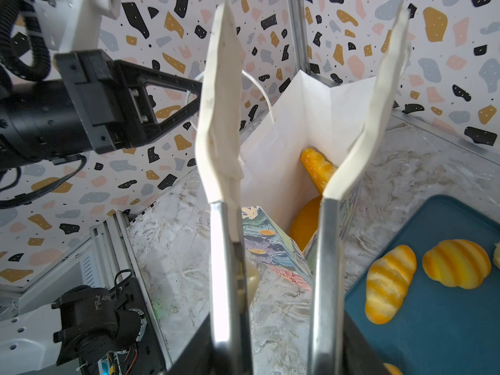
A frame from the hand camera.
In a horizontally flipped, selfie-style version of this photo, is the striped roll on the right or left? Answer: left
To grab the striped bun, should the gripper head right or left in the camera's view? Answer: right
